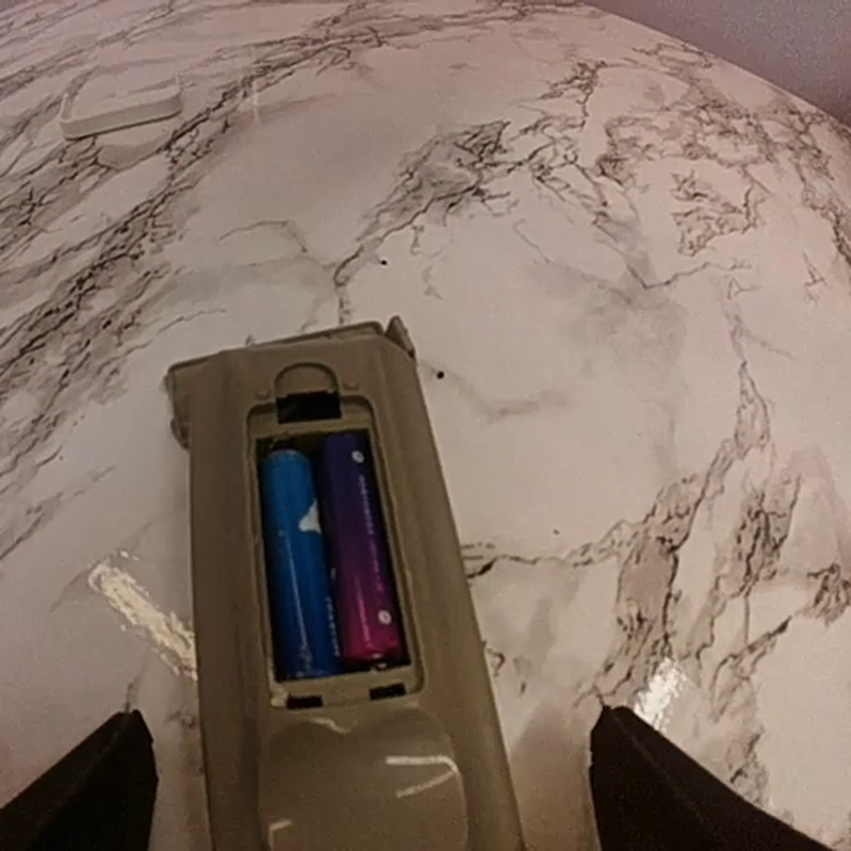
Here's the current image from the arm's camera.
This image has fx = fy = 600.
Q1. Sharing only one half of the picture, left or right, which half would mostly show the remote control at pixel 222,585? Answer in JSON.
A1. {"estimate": "left"}

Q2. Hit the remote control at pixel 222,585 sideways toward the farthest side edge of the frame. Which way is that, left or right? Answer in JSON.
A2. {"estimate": "right"}

